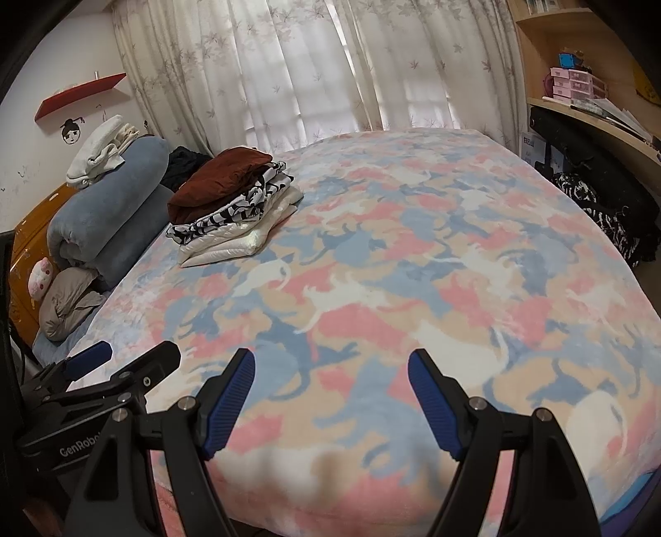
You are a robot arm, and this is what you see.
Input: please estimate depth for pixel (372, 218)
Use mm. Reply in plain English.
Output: Pixel (372, 218) has a depth from the camera of 551mm.
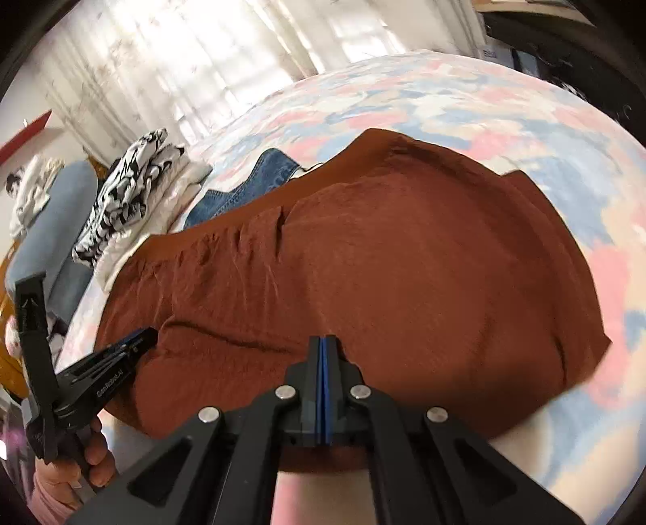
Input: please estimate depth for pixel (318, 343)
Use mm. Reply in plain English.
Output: Pixel (318, 343) has a depth from the camera of 108mm.
